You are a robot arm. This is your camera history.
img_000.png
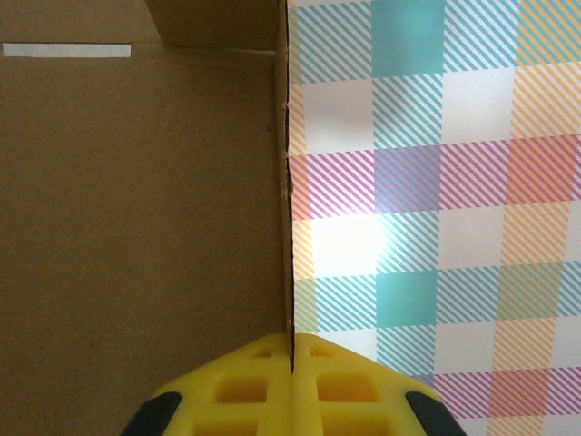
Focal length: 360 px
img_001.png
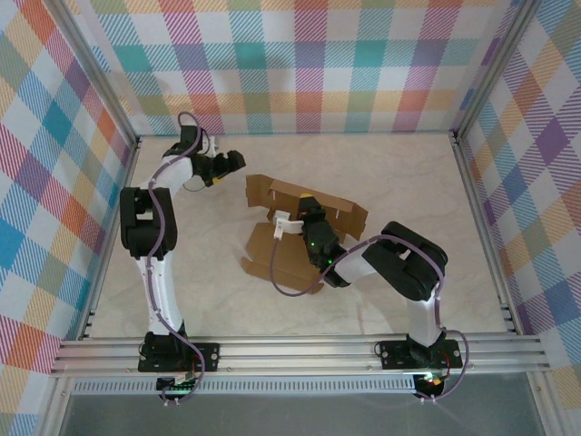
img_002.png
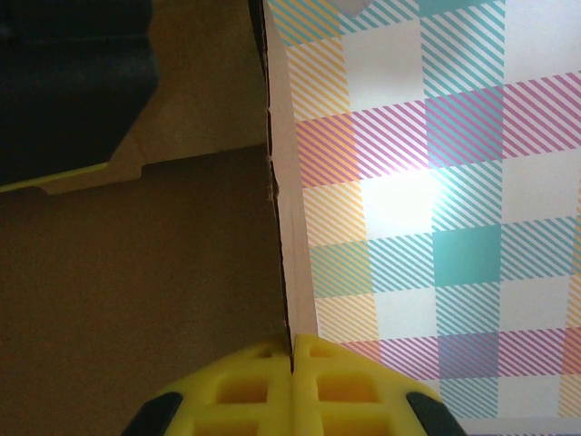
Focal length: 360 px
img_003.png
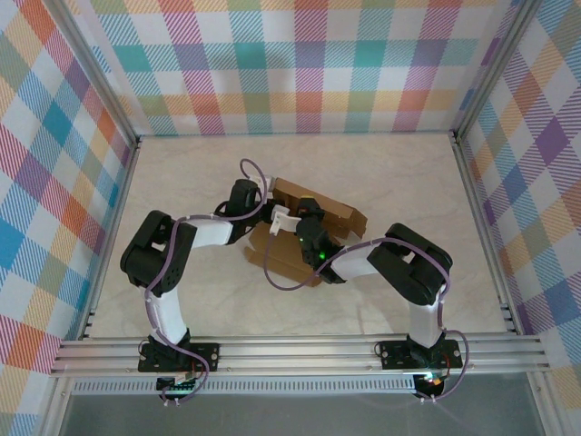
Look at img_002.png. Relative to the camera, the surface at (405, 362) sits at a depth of 57.4 cm.
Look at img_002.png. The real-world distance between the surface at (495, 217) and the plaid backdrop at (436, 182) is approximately 9.4 cm.
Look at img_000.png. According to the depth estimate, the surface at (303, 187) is 47.9 cm from the camera.
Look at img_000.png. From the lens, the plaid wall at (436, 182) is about 47.5 cm away.
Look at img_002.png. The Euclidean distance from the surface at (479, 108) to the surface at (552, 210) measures 16.8 cm.
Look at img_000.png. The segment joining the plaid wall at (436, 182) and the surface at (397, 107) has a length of 11.2 cm.
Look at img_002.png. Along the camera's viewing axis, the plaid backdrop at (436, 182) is 45.9 cm out.
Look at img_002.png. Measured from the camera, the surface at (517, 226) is 46.8 cm away.
